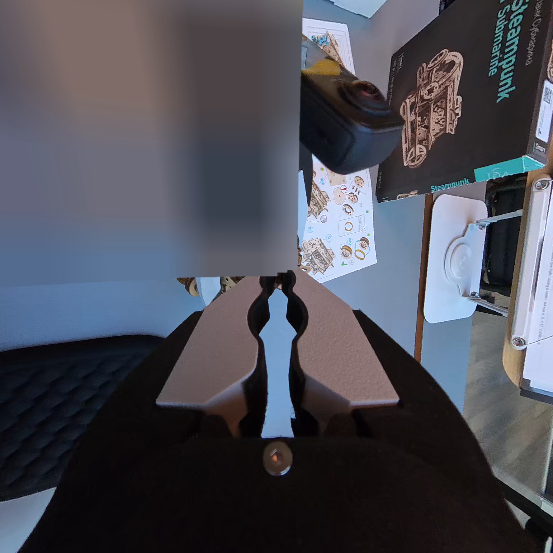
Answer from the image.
Q: I need to know which of the dark kit box located at 467,91 and pixel 545,398 is farther from the camera.
A: Pixel 545,398.
Q: Pixel 226,418 is how far from the camera in centimetres?
A: 6.8 cm.
Q: Can you tell how far pixel 310,280 is from the camera in centimetres?
A: 11.3 cm.
Q: For pixel 519,391 and pixel 384,292, which is farther from the camera?
A: Pixel 519,391.
Q: what is distance of pixel 271,311 to the camera
Report lengths in centimetres.
A: 31.4 cm.
Q: Has pixel 502,366 got more than 400 cm of space between it and the camera? True or false?
A: False.
Q: How far is the dark kit box located at 467,91 from pixel 502,366 in centimetres?
A: 282.3 cm.
